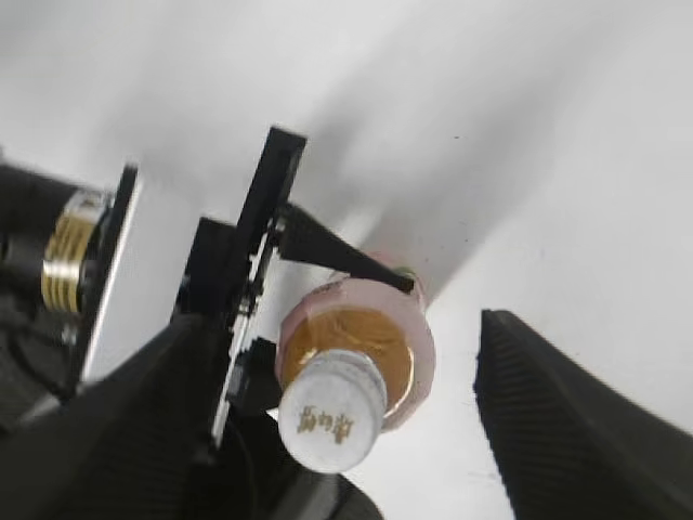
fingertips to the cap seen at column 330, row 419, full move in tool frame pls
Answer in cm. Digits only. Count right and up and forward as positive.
[-0.4, -3.5, +1.6]
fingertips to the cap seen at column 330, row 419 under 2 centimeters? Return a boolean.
False
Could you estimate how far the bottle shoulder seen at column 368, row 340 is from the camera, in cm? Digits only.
18.9
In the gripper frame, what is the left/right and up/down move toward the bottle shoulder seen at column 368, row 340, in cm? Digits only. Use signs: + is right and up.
[+1.0, -3.7]
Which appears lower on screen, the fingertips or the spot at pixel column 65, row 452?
The spot at pixel column 65, row 452
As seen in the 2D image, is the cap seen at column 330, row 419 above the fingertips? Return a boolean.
False
